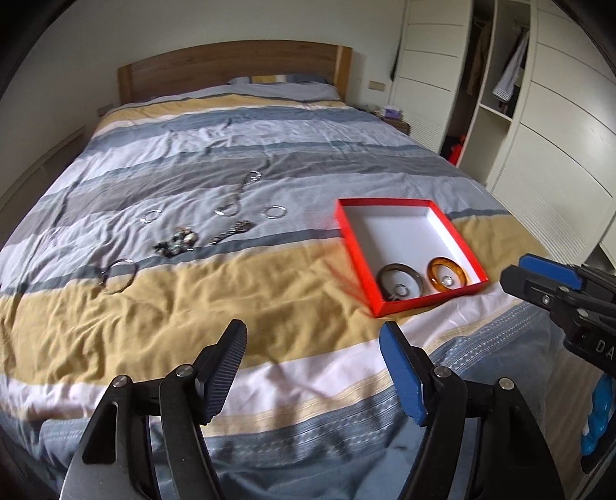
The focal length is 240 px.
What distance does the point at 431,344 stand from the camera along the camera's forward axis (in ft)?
0.78

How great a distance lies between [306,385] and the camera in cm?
21.8

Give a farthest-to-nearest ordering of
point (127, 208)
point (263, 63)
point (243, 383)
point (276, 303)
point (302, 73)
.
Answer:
point (302, 73), point (263, 63), point (127, 208), point (276, 303), point (243, 383)

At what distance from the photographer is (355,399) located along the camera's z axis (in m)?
0.20

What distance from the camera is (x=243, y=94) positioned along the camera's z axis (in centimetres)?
116.9

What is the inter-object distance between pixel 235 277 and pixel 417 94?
2.05 meters

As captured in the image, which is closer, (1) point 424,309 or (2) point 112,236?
(1) point 424,309

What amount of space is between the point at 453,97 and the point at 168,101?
1.89 m

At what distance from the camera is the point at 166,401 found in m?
0.06

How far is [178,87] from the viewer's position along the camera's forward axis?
1167 millimetres

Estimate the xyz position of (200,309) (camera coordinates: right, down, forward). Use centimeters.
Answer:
(-13.3, 5.6, 25.4)

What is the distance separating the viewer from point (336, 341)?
10.15 inches

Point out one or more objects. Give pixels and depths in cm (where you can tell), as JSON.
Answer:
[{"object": "red box", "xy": [400, 236], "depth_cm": 39.9}, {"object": "wooden headboard", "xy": [235, 69], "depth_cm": 122.9}, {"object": "chain", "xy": [255, 179]}, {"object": "bed", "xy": [192, 327], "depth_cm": 22.4}, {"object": "dark bangle", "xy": [398, 277]}, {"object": "amber bangle", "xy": [448, 273]}]

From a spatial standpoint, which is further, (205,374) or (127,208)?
(127,208)

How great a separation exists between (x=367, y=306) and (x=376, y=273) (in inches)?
2.57

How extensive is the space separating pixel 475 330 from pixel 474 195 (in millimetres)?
497

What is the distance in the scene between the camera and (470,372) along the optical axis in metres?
0.20

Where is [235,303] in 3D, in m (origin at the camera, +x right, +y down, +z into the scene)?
(-0.090, 0.048, 0.263)
